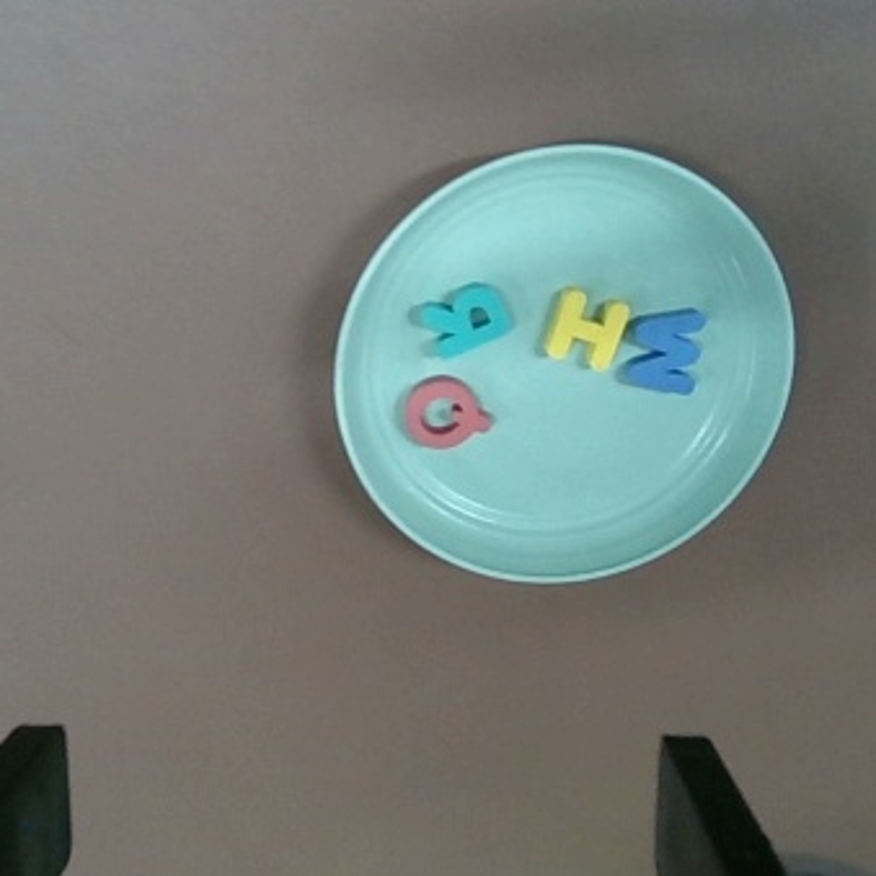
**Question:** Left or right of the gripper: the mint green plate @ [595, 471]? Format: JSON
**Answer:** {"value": "right"}

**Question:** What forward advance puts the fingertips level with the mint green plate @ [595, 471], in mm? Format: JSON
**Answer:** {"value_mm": 309}

